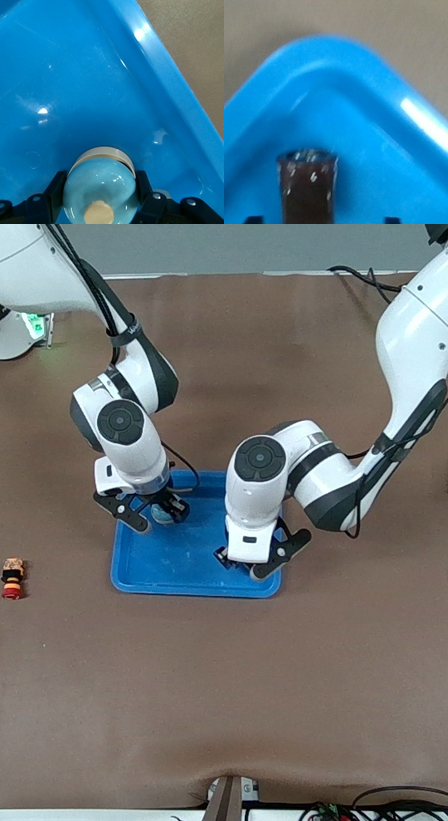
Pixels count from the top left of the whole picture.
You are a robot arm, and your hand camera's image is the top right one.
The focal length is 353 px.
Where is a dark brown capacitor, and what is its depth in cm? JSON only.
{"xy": [307, 217], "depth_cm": 15.0}
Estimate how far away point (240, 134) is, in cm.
14.8
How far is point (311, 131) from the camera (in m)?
0.179
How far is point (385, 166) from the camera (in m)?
0.186
